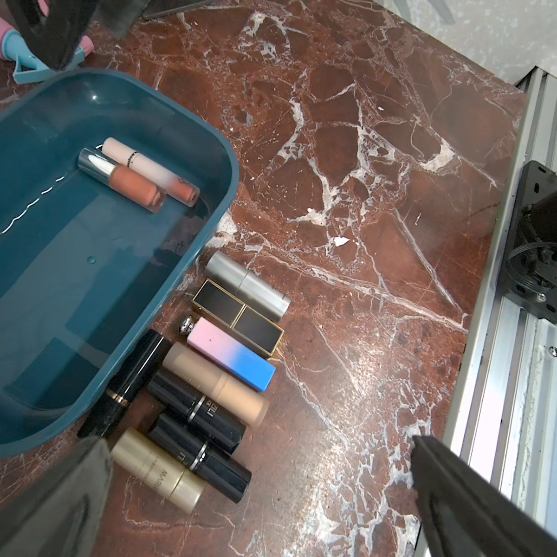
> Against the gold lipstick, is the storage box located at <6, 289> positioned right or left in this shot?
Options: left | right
left
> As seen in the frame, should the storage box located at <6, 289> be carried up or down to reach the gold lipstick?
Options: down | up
down
